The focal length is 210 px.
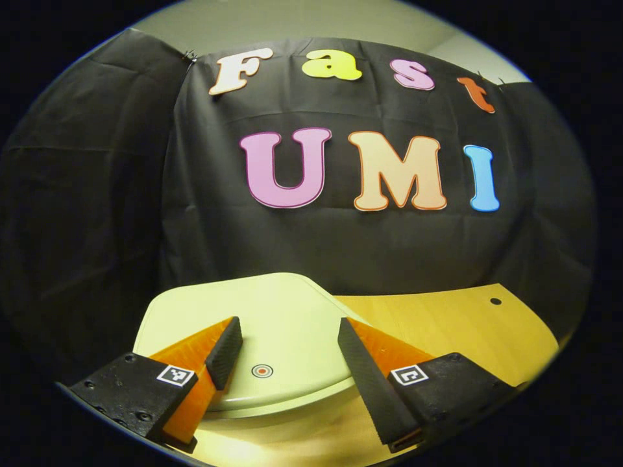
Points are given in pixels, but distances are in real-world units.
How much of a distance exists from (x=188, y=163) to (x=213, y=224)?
0.945 feet

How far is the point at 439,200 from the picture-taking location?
0.59 meters

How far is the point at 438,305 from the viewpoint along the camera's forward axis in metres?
0.54

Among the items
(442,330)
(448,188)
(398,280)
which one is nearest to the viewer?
(442,330)

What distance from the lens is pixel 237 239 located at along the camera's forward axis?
680 mm

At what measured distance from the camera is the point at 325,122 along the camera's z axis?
0.57 m

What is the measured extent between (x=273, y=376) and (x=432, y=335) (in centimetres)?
50.1

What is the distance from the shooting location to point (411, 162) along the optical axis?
1.877 ft

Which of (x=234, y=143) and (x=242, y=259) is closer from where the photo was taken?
(x=234, y=143)

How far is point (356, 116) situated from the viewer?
560 millimetres

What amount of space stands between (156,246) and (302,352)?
68.9cm

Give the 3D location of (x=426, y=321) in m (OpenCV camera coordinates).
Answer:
(0.339, 0.282, 0.475)

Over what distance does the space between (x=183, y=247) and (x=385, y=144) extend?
835 millimetres

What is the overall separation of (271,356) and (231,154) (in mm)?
671

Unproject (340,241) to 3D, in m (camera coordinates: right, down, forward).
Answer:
(0.093, 0.029, 0.651)

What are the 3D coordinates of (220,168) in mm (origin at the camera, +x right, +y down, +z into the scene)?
(-306, -256, 618)

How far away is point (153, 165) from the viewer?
0.51 m

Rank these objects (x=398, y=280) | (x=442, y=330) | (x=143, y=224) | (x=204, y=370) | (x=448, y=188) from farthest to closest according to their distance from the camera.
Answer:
(x=398, y=280) → (x=448, y=188) → (x=143, y=224) → (x=442, y=330) → (x=204, y=370)

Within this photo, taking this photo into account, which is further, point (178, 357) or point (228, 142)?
point (228, 142)

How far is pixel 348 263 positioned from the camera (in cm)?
66.9

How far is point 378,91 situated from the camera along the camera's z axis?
0.54 meters

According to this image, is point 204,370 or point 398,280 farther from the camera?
point 398,280

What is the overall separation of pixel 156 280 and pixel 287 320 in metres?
0.66
